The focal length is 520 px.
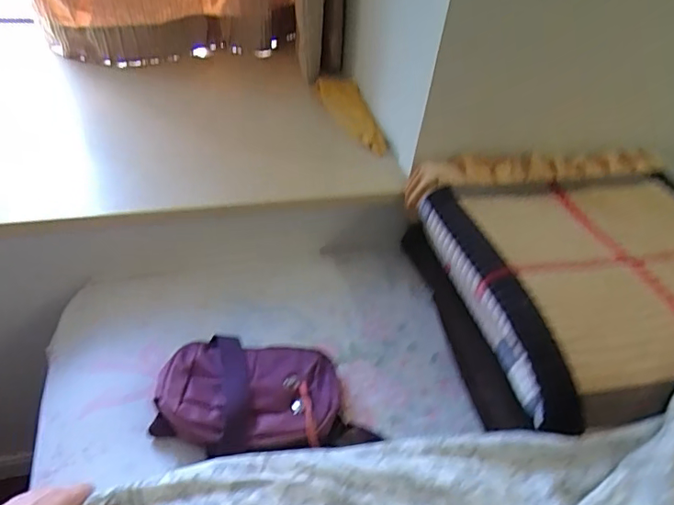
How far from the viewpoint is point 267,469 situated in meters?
0.577

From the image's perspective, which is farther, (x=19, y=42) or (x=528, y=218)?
(x=19, y=42)

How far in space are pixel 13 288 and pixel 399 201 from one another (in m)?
0.634

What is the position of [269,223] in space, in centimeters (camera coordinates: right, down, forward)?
(-11.4, -4.9, 88.3)

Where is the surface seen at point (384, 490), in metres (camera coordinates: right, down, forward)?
(0.051, 0.258, 0.563)

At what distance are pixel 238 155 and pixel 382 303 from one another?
567 millimetres

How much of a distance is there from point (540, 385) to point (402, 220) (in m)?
0.414

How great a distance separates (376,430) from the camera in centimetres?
68.5

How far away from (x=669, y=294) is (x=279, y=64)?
3.107ft

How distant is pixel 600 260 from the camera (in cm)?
71.8

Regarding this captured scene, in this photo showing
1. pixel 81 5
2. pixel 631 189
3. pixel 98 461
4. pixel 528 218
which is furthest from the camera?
pixel 81 5

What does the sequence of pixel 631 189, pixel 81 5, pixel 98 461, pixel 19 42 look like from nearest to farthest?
pixel 98 461, pixel 631 189, pixel 81 5, pixel 19 42

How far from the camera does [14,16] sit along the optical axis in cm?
113.7

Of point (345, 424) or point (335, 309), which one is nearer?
point (345, 424)

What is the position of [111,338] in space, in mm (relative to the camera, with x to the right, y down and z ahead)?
(-325, 124, 751)

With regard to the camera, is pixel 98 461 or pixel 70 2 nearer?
pixel 98 461

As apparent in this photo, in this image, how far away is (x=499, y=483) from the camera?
572mm

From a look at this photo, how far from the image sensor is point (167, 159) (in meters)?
1.199

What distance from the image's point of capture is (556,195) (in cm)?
84.8

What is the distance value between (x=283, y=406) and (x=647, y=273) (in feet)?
1.706

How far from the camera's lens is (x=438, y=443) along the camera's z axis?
2.010ft

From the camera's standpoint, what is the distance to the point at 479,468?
59.2cm

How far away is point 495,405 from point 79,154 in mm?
1022
